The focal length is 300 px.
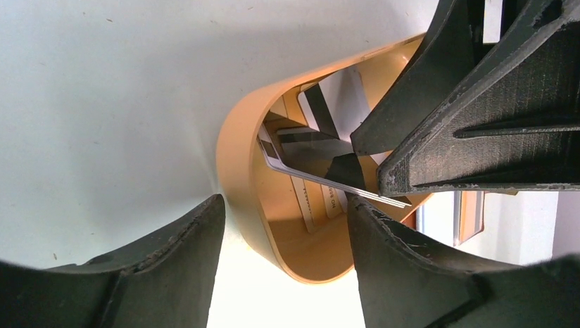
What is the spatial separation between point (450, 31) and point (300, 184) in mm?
116

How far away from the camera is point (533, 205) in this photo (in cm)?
47.3

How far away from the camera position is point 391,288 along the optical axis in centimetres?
8.4

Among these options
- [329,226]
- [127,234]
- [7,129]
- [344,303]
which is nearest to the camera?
[7,129]

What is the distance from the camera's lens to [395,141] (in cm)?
18.0

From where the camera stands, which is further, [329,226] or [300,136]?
[329,226]

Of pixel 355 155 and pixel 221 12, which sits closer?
pixel 221 12

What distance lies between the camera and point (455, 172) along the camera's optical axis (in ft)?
0.404

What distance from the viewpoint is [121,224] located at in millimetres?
131

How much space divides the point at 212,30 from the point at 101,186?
8.8 centimetres

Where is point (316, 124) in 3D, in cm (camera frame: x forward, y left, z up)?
(19.0, -1.7, 2.5)

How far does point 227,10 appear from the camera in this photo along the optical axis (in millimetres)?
152

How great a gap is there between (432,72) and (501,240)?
1.146ft

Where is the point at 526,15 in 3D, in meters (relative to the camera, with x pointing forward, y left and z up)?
(0.101, -0.080, 0.050)

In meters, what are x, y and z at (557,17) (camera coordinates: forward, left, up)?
(0.095, -0.084, 0.046)

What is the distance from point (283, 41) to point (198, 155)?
3.23 inches

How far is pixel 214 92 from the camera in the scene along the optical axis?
151 millimetres

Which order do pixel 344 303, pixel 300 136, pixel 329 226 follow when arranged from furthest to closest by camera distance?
1. pixel 344 303
2. pixel 329 226
3. pixel 300 136

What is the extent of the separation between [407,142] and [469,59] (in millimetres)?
80

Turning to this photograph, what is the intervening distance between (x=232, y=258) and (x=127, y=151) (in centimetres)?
7.8

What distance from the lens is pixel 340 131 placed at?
0.202m

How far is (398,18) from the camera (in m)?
0.234

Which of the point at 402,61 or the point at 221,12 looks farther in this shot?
the point at 402,61
